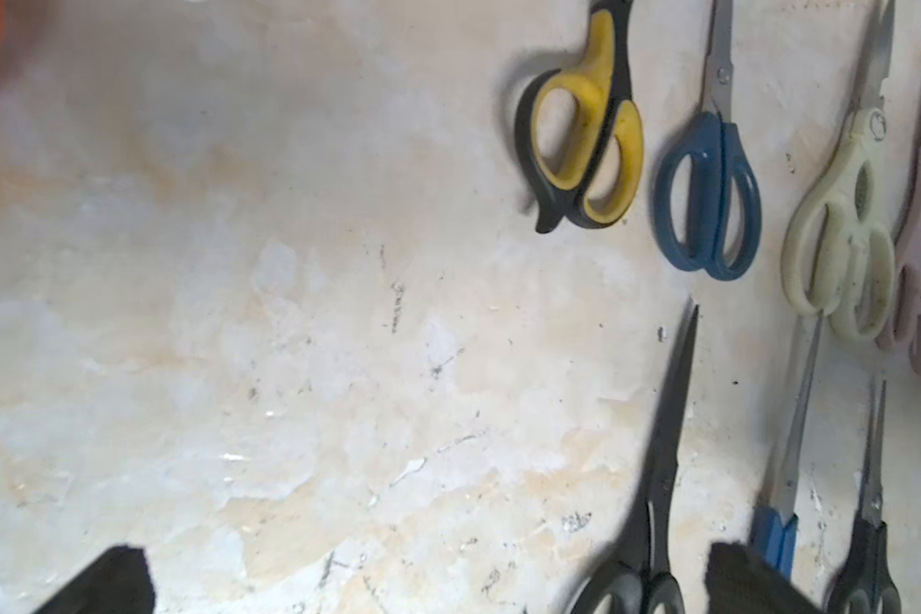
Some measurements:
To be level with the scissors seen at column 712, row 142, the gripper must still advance 0.197m.
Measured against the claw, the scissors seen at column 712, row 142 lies right.
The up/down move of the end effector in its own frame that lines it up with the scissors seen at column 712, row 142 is 0.005m up.
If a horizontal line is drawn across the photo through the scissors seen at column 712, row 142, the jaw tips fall below it.
